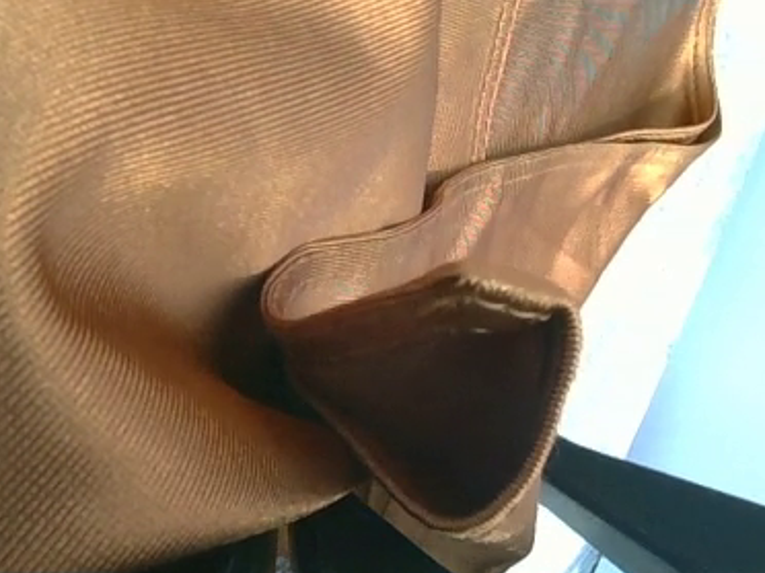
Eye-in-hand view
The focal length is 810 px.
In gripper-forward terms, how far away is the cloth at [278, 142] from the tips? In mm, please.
6
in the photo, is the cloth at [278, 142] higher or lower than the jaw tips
higher
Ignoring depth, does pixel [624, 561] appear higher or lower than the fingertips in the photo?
lower
